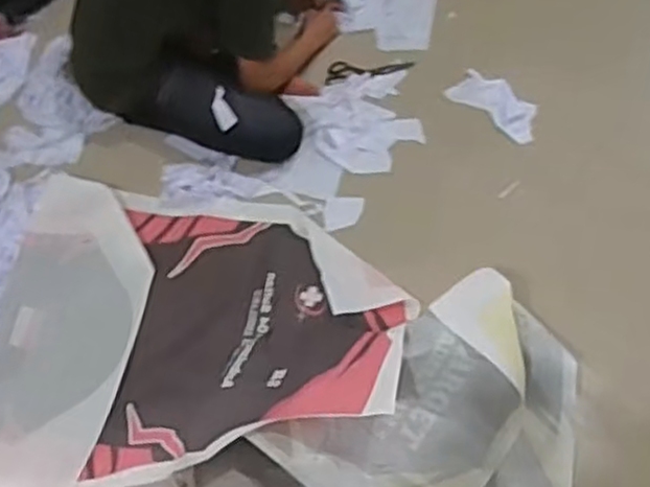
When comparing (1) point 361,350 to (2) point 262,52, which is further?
(2) point 262,52

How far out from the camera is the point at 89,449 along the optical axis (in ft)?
4.662

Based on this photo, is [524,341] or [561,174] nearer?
[524,341]

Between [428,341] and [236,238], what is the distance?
511mm

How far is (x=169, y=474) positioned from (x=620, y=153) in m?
1.099

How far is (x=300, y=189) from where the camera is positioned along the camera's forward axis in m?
1.711

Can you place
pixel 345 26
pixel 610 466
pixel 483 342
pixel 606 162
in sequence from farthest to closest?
pixel 345 26 → pixel 606 162 → pixel 610 466 → pixel 483 342

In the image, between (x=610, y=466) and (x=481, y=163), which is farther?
(x=481, y=163)

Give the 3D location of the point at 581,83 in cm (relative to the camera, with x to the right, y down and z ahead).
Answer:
(59.2, -37.0, 175.5)

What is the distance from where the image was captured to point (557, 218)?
161.7 cm

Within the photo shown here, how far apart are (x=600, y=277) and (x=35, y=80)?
4.684 ft

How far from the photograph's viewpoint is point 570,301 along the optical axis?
5.150ft

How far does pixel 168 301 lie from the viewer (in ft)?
5.108

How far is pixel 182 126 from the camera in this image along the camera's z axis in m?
1.763

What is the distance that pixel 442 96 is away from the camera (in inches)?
71.73

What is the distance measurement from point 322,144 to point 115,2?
0.547 metres

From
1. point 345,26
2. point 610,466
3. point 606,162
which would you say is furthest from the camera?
point 345,26

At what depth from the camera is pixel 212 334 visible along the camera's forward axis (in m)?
1.535

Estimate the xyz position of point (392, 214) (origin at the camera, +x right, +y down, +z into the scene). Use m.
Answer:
(0.151, -0.064, 1.714)

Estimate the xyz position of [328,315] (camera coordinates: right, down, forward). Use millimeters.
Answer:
(7, 141, 1522)

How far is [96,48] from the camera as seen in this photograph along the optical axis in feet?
5.658

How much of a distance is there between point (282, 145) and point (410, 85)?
1.191 ft

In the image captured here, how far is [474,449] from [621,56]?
0.995 m
